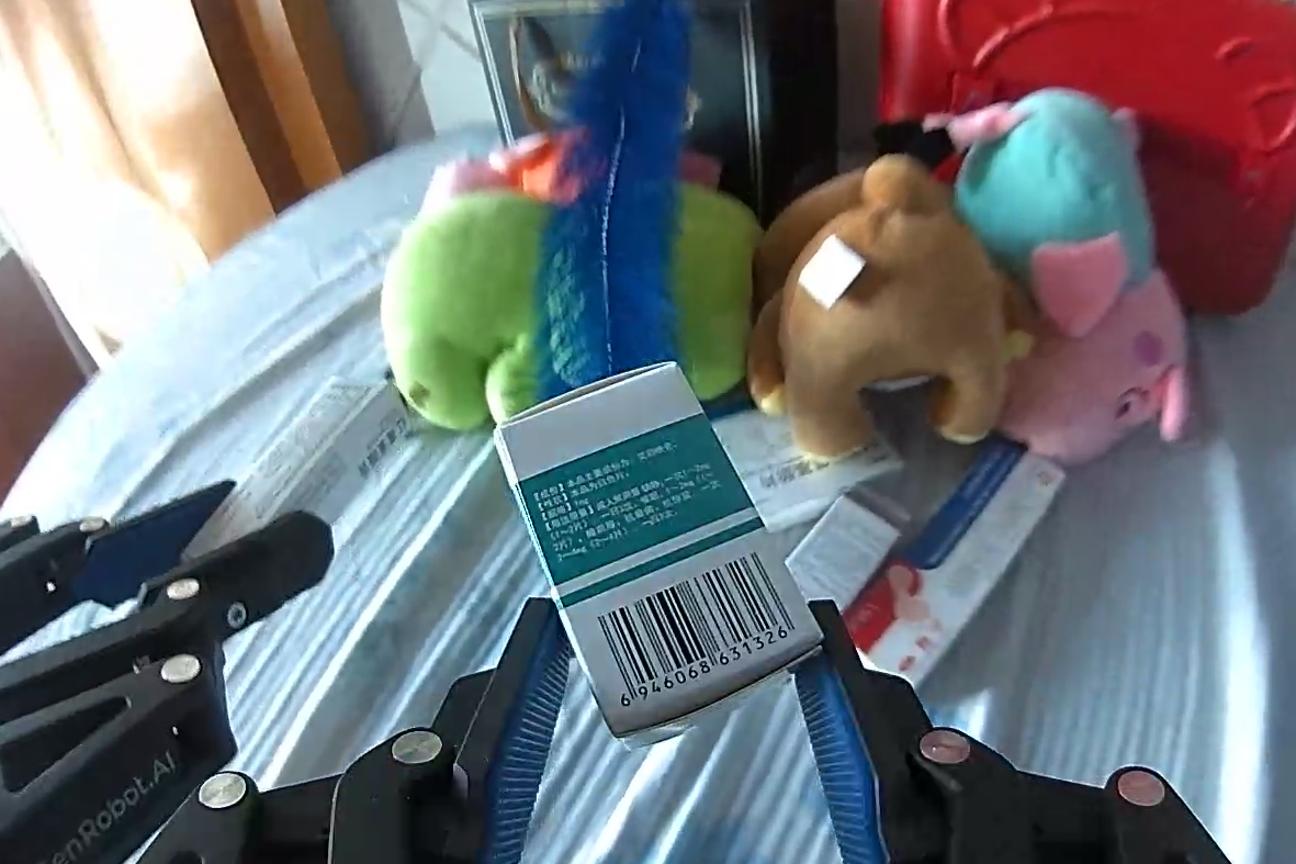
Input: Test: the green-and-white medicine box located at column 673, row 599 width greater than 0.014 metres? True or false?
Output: true
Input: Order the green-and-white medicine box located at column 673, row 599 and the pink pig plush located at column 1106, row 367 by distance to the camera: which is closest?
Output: the green-and-white medicine box
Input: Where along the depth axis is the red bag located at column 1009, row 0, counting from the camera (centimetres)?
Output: 27.4 centimetres
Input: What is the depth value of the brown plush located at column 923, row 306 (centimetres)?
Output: 23.4 centimetres
